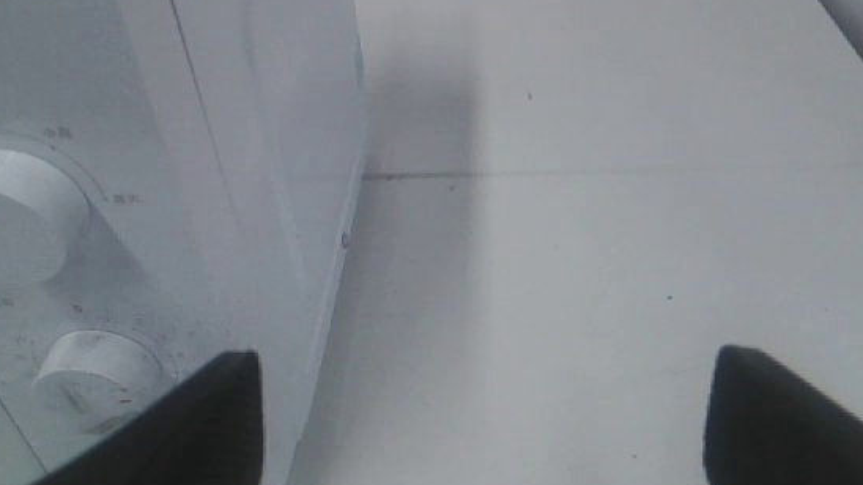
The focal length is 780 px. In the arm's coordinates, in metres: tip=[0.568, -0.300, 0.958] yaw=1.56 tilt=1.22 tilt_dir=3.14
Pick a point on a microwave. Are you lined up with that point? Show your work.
Microwave: pixel (219, 90)
Spot straight below the gripper: below the picture
Offset right in the picture ≈ -0.086 m
Offset up in the picture ≈ 0.152 m
Picture right, in the arm's axes = (cos(yaw), sin(yaw)) = (cos(1.56), sin(1.56)) = (0.011, 1.000)
Picture up, in the arm's axes = (-sin(yaw), cos(yaw)) = (-1.000, 0.011)
Move = offset right × picture right + offset up × picture up = -0.086 × (0.011, 1.000) + 0.152 × (-1.000, 0.011) = (-0.153, -0.084) m
New position = tip + move = (0.568, -0.300) + (-0.153, -0.084) = (0.415, -0.384) m
Distance to move = √((-0.153)² + (-0.084)²) = 0.175 m
Lined up (within 0.02 m)? 0.175 ≥ 0.02, so no
